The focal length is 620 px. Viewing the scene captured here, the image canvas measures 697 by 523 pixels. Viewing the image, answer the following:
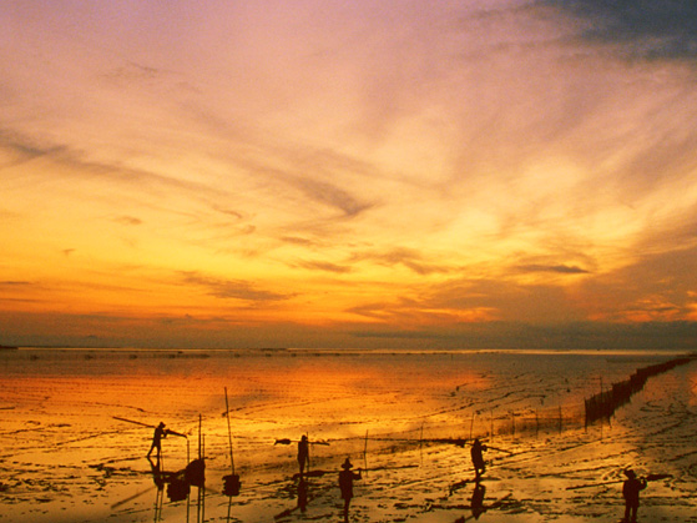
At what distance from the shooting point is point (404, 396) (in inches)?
2644

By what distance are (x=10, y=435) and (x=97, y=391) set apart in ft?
112

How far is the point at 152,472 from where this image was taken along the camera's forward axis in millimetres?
24936

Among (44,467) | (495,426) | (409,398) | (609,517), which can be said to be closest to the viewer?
(609,517)

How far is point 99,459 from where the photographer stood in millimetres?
27697

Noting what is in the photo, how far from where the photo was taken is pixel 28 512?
18.4 metres

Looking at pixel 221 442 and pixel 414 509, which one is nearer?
pixel 414 509

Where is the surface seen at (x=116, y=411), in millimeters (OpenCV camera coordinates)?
(-18701, 12128, 48559)

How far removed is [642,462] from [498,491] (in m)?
10.2

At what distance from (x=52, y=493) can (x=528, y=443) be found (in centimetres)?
2426

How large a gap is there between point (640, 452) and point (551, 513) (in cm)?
1497

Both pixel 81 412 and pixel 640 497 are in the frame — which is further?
pixel 81 412

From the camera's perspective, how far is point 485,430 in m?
40.1

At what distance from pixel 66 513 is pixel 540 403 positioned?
48604 mm

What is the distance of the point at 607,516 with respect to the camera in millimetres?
18655

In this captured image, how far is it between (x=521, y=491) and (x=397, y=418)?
24762mm

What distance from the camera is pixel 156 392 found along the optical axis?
6796cm

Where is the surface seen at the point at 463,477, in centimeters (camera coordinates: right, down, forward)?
(455, 863, 2434)

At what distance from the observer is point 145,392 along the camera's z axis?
6755 centimetres

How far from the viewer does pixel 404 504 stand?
65.6ft

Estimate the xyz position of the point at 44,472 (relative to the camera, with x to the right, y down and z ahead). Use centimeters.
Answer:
(-1262, 877, 2477)

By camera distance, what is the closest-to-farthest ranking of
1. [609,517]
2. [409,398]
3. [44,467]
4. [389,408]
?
[609,517] → [44,467] → [389,408] → [409,398]

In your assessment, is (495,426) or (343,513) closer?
(343,513)
